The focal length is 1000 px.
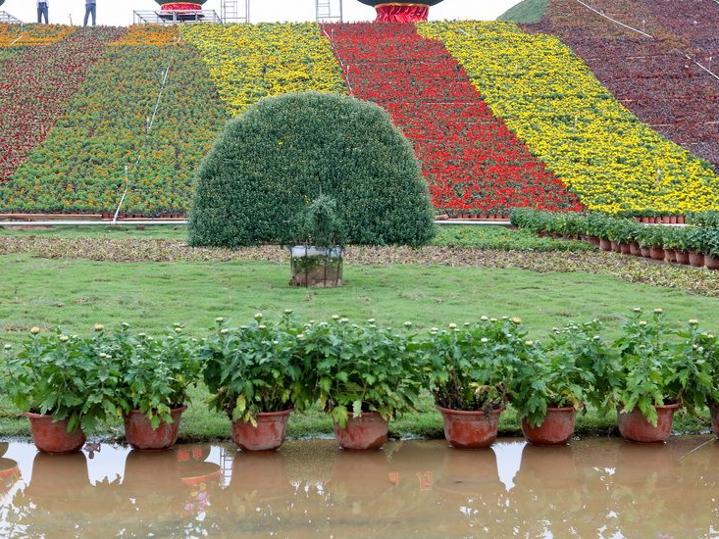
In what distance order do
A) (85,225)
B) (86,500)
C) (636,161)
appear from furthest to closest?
(636,161) → (85,225) → (86,500)

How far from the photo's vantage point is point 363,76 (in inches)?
1118

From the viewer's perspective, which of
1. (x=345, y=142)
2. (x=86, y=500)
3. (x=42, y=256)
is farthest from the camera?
(x=42, y=256)

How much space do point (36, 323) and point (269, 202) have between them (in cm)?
366

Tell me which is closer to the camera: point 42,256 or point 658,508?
point 658,508

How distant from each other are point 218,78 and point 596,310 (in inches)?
799

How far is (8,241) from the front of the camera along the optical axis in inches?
636

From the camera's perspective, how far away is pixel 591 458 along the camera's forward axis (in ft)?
18.6

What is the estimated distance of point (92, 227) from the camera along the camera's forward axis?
18.6 m

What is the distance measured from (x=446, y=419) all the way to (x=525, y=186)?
16250 millimetres

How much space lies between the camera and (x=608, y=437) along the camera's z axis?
6.08m

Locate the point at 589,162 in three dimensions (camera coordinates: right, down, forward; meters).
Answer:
(5.22, -2.45, 22.88)

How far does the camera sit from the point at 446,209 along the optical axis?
20.2 metres

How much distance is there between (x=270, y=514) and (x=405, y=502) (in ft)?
2.21

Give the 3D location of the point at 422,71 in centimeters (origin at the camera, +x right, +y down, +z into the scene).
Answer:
(184, -582, 2915)

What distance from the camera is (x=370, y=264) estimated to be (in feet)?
47.3

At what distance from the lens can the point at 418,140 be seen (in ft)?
78.8

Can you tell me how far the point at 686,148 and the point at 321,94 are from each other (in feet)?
46.3

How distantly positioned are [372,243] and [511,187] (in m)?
10.1

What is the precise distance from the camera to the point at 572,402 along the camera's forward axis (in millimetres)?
5793

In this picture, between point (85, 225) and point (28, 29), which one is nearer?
point (85, 225)

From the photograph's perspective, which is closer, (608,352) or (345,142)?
(608,352)

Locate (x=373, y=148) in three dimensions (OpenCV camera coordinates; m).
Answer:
(0.16, -1.46, 11.98)
